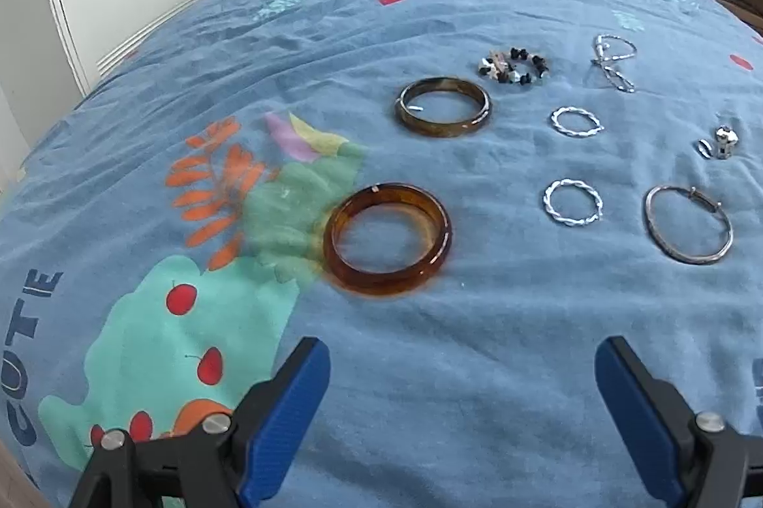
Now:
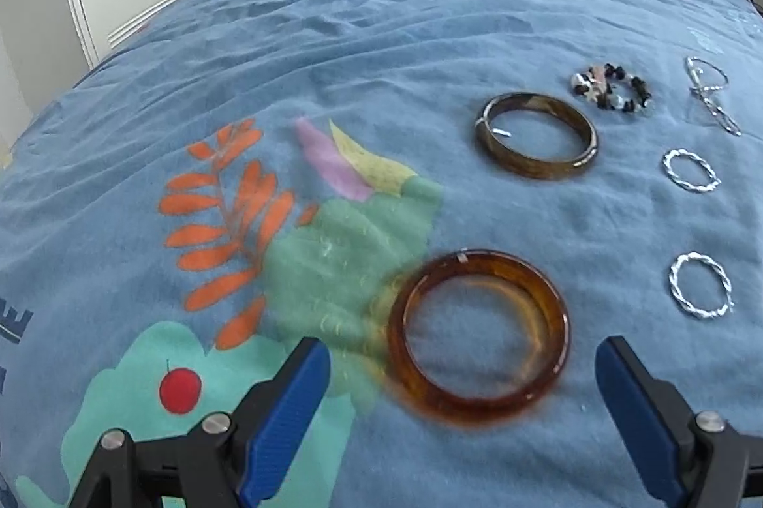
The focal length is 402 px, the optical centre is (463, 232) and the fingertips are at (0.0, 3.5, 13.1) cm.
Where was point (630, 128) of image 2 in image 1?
[525, 95]
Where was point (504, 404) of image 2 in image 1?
[400, 277]
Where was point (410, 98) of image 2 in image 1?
[350, 91]
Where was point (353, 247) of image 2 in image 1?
[303, 190]
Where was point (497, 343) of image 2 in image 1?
[400, 244]
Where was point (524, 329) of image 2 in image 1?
[420, 234]
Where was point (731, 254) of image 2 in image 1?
[606, 179]
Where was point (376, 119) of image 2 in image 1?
[324, 108]
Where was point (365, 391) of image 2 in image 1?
[307, 277]
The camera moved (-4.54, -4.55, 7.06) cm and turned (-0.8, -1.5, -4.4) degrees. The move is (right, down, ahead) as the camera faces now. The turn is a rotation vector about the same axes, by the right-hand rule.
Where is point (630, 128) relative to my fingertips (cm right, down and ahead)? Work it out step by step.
In image 1: (525, 95)
Lens distortion: too large to triangulate
Depth by eye ≈ 25.6 cm
Right of the camera ≈ 11.7 cm
Down from the camera ≈ -7.2 cm
Offset = (right, down, depth) − fingertips = (11.7, -7.2, 25.6) − (0.0, 3.5, 13.1) = (11.7, -10.7, 12.5) cm
Is that point where the fingertips would close? no
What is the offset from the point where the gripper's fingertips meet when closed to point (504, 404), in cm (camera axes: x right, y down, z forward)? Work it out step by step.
In image 1: (400, 277)
Lens distortion: too large to triangulate
Depth by eye ≈ 14.1 cm
Right of the camera ≈ 1.6 cm
Down from the camera ≈ 6.5 cm
Offset = (right, down, depth) − fingertips = (1.6, 6.5, 14.1) − (0.0, 3.5, 13.1) = (1.6, 3.0, 1.0) cm
Is that point where the fingertips would close? no
